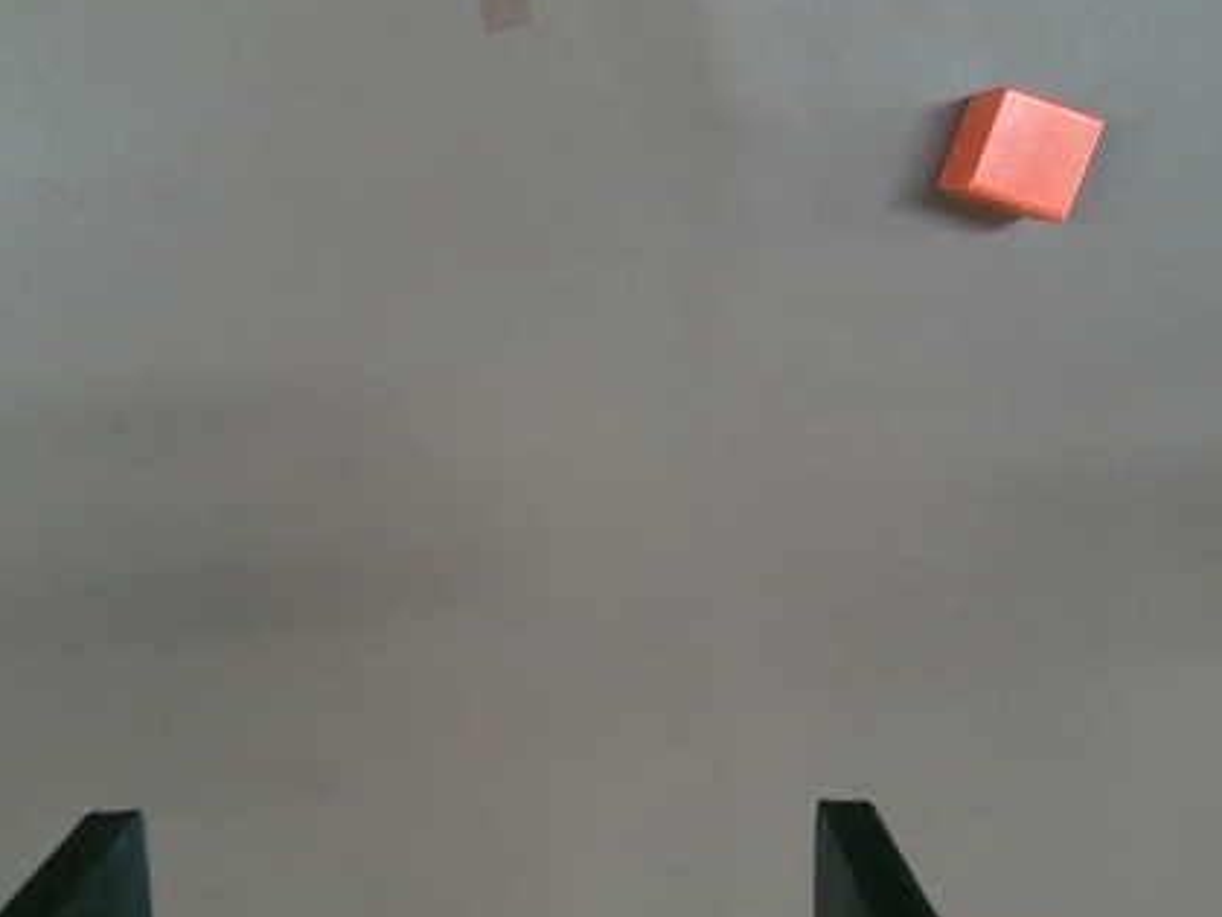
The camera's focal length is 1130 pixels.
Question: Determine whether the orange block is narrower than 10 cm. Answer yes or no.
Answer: yes

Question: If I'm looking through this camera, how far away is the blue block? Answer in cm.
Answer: I don't see a blue block.

